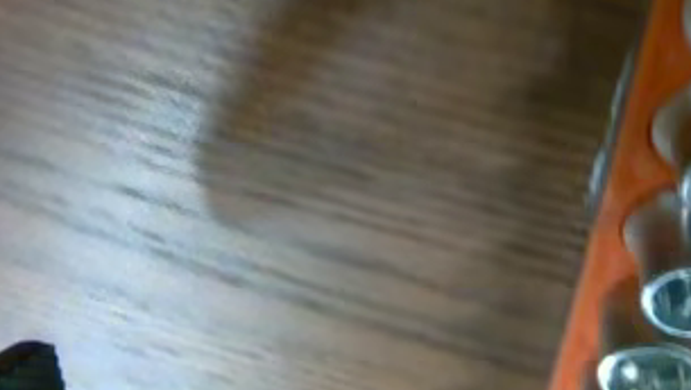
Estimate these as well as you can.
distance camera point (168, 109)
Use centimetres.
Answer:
10.1 centimetres
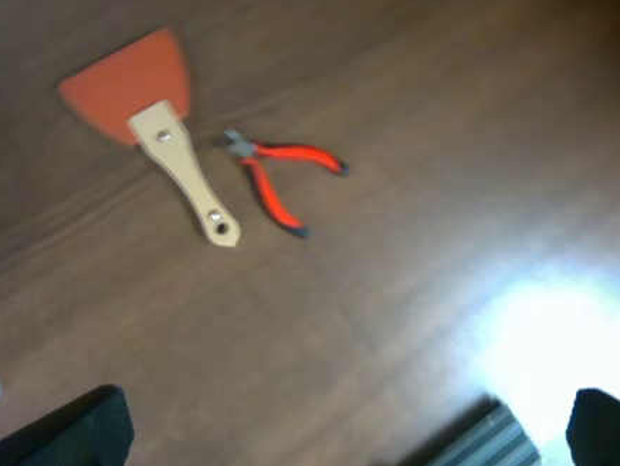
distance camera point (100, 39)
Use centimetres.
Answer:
40.2 centimetres
